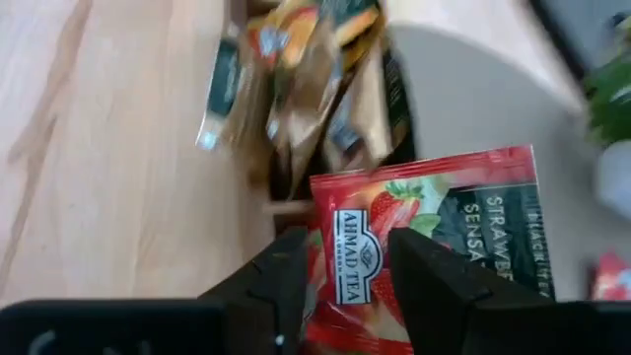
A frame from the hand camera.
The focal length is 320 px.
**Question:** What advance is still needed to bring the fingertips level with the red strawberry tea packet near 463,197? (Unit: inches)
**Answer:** 0.3

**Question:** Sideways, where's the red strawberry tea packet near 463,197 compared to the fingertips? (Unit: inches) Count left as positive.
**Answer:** -1.6

